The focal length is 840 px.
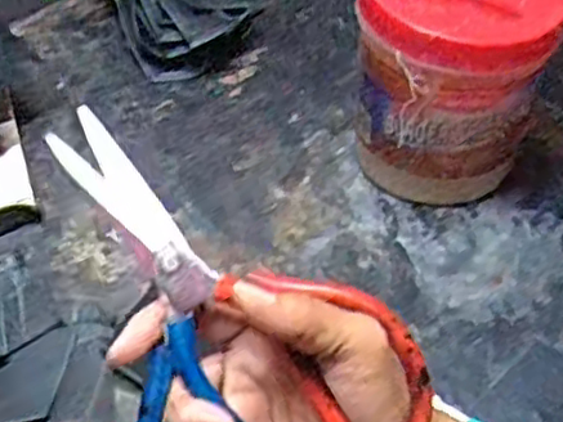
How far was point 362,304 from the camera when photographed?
335 mm

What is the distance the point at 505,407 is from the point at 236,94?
1.007 ft

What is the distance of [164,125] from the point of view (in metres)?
0.603

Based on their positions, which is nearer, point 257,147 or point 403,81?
point 403,81

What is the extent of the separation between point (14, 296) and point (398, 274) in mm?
222

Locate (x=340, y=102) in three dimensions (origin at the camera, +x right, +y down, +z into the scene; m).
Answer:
(0.043, -0.078, 0.610)

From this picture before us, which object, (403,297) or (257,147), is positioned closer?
(403,297)

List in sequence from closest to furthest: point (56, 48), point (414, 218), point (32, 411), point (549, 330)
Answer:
point (32, 411), point (549, 330), point (414, 218), point (56, 48)

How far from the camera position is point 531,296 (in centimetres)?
49.3

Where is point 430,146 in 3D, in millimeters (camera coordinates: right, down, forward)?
(90, -39, 501)

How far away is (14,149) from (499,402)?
0.334 metres

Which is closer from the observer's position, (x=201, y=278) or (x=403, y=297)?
(x=201, y=278)

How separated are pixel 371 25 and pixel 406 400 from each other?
0.228 metres

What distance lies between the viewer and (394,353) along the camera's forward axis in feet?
1.110

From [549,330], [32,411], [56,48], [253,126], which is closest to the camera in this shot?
[32,411]

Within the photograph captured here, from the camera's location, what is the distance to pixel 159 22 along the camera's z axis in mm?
624

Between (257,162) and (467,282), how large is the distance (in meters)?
0.166

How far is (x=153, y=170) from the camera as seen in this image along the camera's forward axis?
575 millimetres

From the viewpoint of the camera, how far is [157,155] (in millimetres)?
584

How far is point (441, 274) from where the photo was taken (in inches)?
19.62

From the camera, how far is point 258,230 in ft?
1.726

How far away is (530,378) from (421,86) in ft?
0.567

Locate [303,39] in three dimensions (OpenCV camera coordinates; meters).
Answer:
(0.018, -0.135, 0.672)
